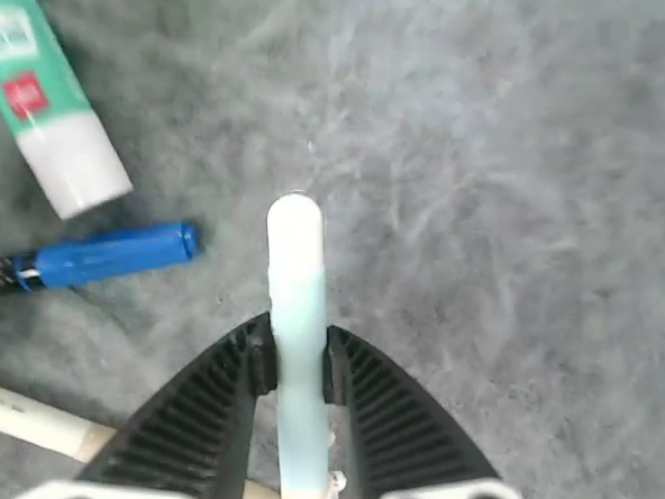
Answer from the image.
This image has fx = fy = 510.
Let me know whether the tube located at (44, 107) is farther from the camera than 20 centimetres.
no
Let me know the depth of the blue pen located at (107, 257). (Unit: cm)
13.2 centimetres
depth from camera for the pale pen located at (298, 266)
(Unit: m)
0.108 metres
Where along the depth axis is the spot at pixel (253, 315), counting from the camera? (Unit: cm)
14.7 centimetres
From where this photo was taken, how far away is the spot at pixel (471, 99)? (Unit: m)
0.144 metres
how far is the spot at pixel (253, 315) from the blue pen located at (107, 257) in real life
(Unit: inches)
1.7 inches
